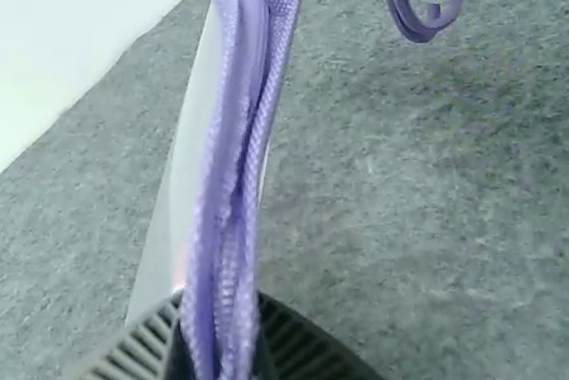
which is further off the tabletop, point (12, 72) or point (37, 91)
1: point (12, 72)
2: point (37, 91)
1
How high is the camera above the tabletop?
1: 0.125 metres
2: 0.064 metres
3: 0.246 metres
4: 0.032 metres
3
